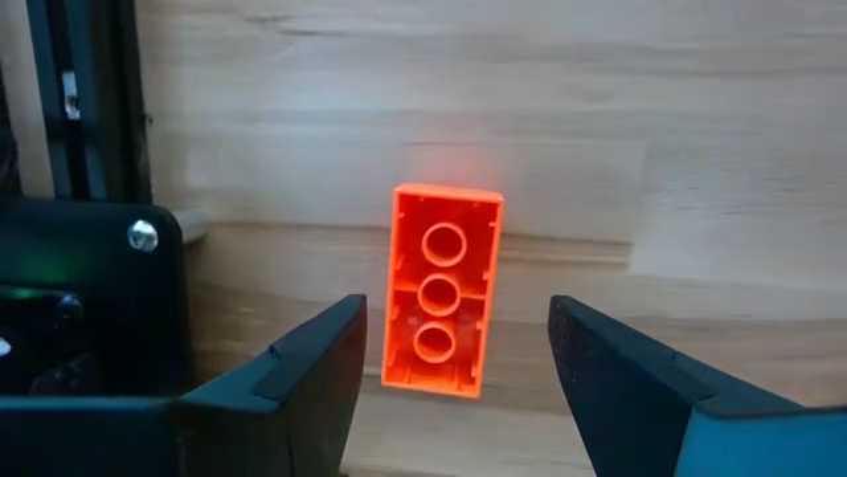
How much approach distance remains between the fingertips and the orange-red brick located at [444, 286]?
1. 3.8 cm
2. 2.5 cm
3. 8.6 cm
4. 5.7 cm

2

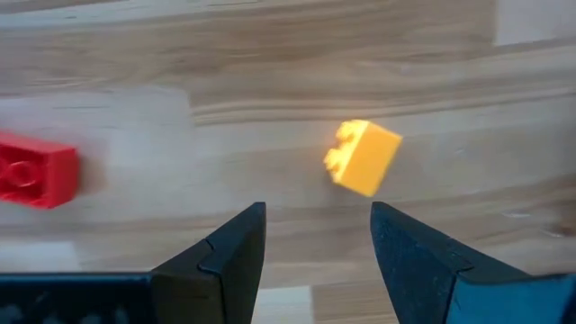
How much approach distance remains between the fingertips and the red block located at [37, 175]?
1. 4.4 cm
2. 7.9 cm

1

